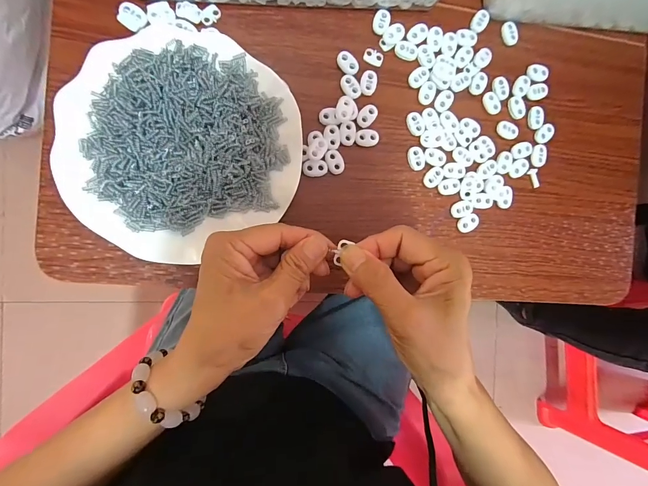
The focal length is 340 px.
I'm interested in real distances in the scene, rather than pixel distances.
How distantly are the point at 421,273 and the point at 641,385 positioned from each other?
1.23 meters

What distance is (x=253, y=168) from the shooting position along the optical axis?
28.5 centimetres

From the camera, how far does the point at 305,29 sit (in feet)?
1.05

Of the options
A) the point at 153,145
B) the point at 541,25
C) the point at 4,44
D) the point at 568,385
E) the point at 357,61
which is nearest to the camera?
the point at 153,145

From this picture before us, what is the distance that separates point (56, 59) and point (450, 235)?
0.39 m

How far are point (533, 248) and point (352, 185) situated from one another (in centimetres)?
20.7

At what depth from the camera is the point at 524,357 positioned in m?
0.94

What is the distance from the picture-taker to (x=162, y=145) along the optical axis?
0.908ft

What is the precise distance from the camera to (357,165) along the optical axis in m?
0.32

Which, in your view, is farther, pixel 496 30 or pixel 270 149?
pixel 496 30

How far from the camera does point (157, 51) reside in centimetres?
27.2

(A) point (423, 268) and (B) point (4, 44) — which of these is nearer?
(A) point (423, 268)

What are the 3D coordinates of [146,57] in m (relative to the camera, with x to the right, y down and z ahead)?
(-0.140, -0.146, 0.266)

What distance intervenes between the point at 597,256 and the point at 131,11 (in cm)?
51.2

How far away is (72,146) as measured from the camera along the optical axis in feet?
0.85

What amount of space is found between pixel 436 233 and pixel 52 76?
0.36 metres

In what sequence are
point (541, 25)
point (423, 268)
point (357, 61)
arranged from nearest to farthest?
point (423, 268) < point (357, 61) < point (541, 25)

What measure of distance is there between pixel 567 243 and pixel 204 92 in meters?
0.39

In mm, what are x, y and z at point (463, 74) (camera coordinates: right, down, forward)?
(137, -165, 331)

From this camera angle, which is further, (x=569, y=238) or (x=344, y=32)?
(x=569, y=238)

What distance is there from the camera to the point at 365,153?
1.049 ft

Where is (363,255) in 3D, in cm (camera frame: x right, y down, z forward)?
(2.6, 0.8, 22.3)

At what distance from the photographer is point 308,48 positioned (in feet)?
1.04
